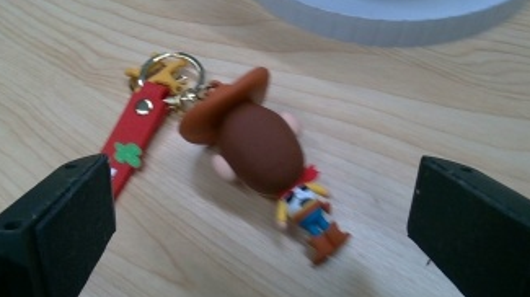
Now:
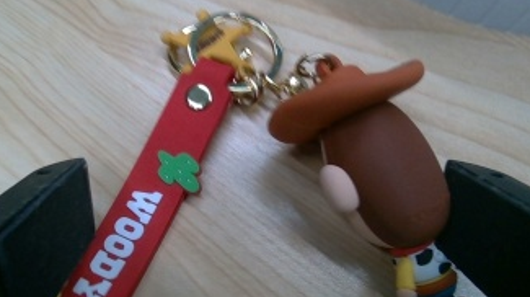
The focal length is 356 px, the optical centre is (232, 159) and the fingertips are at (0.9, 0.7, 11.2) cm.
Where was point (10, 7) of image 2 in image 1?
[26, 64]
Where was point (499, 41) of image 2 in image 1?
[368, 52]
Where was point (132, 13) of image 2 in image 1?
[108, 60]
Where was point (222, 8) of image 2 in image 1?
[168, 50]
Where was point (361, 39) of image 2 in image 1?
[266, 61]
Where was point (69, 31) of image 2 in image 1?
[65, 75]
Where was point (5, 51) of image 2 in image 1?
[22, 92]
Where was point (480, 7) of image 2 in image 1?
[348, 31]
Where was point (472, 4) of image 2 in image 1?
[342, 29]
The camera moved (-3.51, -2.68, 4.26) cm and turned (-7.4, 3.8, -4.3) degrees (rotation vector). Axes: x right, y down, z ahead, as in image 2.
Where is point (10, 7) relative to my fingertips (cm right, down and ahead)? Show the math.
In image 1: (26, 64)
Lens distortion: small
With the camera's turn undone = (26, 64) rotated by (7.4, -3.8, 4.3) degrees = (-8, -11)
Disparity in x = -8 − 10 = -18 px
Pixels from centre = -8 − 232 = -240 px
Depth = (focal length × move right − pixels from centre × move ahead) ÷ disparity = (356 × (-3.51) − (-240) × 4.26) ÷ (-18) = (-1249.56 − (-1022.4)) ÷ (-18) = -227.16 ÷ (-18) = 12.6 cm
Right of the camera = (x − centre x) × depth ÷ focal length = (10 − 232) × 12.6 ÷ 356 = -7.9 cm
Down from the camera = (y − centre y) × depth ÷ focal length = (7 − 159) × 12.6 ÷ 356 = -5.4 cm
Offset = (right, down, depth) − fingertips = (-7.9, -5.4, 12.6) − (0.9, 0.7, 11.2) = (-8.8, -6.1, 1.4) cm
Between the fingers? no
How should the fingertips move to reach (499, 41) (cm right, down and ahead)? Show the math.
In image 1: (368, 52)
Lens distortion: small
With the camera's turn undone = (368, 52) rotated by (7.4, -3.8, 4.3) degrees = (357, 13)
Disparity in x = 357 − 499 = -142 px
Pixels from centre = 357 − 232 = 125 px
Depth = (focal length × move right − pixels from centre × move ahead) ÷ disparity = (356 × (-3.51) − 125 × 4.26) ÷ (-142) = (-1249.56 − 532.5) ÷ (-142) = -1782.06 ÷ (-142) = 12.5 cm
Right of the camera = (x − centre x) × depth ÷ focal length = (499 − 232) × 12.5 ÷ 356 = 9.4 cm
Down from the camera = (y − centre y) × depth ÷ focal length = (41 − 159) × 12.5 ÷ 356 = -4.1 cm
Offset = (right, down, depth) − fingertips = (9.4, -4.1, 12.5) − (0.9, 0.7, 11.2) = (8.5, -4.8, 1.3) cm
Between the fingers? no
